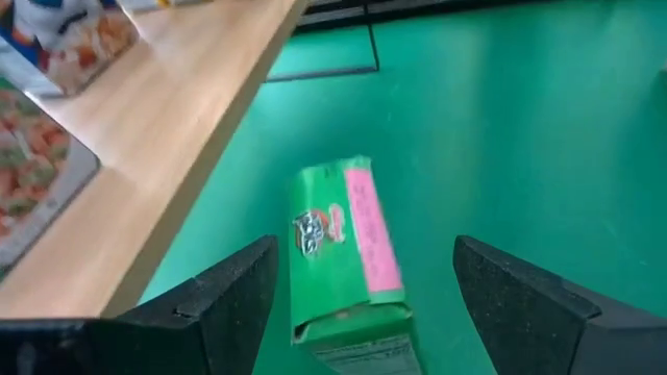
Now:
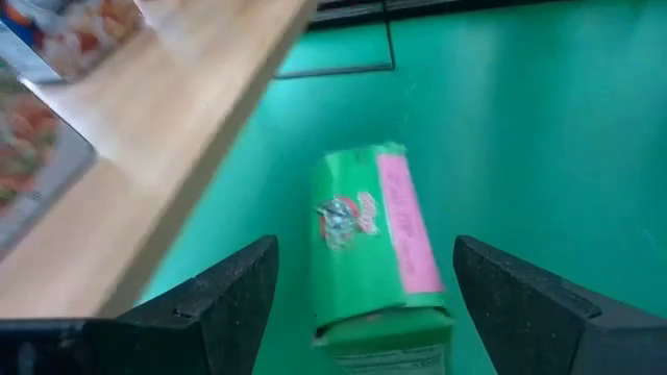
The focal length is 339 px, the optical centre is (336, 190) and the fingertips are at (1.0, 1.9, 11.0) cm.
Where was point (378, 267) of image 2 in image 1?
[346, 271]
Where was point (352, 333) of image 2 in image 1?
[326, 330]
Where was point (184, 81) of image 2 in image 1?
[178, 93]
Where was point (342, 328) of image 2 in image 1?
[316, 326]
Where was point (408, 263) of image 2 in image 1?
[372, 265]
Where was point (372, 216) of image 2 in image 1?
[341, 225]
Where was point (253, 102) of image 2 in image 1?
[243, 111]
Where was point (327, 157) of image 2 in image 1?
[302, 173]
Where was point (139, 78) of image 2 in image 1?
[135, 91]
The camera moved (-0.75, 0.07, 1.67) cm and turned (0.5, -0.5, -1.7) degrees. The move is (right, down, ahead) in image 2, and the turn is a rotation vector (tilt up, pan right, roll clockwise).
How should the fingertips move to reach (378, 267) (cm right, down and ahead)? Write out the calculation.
Same point in image 1: (346, 271)
Lens distortion: small
With the camera's turn undone = (346, 271) rotated by (-0.5, 0.5, 1.7) degrees = (347, 274)
Parallax in x = 347 - 378 = -31 px
Pixels from centre = 347 - 336 = 11 px
Depth = (focal length * move right - pixels from centre * move ahead) / parallax = (339 * (-0.75) - 11 * 1.67) / (-31) = (-254.25 - 18.37) / (-31) = -272.62 / (-31) = 8.8 cm
Right of the camera = (x - centre x) * depth / focal length = (378 - 336) * 8.8 / 339 = 1.1 cm
Down from the camera = (y - centre y) * depth / focal length = (267 - 190) * 8.8 / 339 = 2.0 cm
From the fingertips = (right, down, depth) - fingertips = (1.1, 2.0, 8.8) - (1.0, 1.9, 11.0) = (0.1, 0.1, -2.2) cm
Is that point where the fingertips would close? yes
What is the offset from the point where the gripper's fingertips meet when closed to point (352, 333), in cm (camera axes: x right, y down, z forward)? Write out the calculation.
Same point in image 1: (326, 330)
Lens distortion: small
With the camera's turn undone = (326, 330) rotated by (-0.5, 0.5, 1.7) degrees = (325, 333)
Parallax in x = 325 - 352 = -27 px
Pixels from centre = 325 - 336 = -11 px
Depth = (focal length * move right - pixels from centre * move ahead) / parallax = (339 * (-0.75) - (-11) * 1.67) / (-27) = (-254.25 - (-18.37)) / (-27) = -235.88 / (-27) = 8.7 cm
Right of the camera = (x - centre x) * depth / focal length = (352 - 336) * 8.7 / 339 = 0.4 cm
Down from the camera = (y - centre y) * depth / focal length = (333 - 190) * 8.7 / 339 = 3.7 cm
From the fingertips = (right, down, depth) - fingertips = (0.4, 3.7, 8.7) - (1.0, 1.9, 11.0) = (-0.6, 1.8, -2.3) cm
Is that point where the fingertips would close? maybe
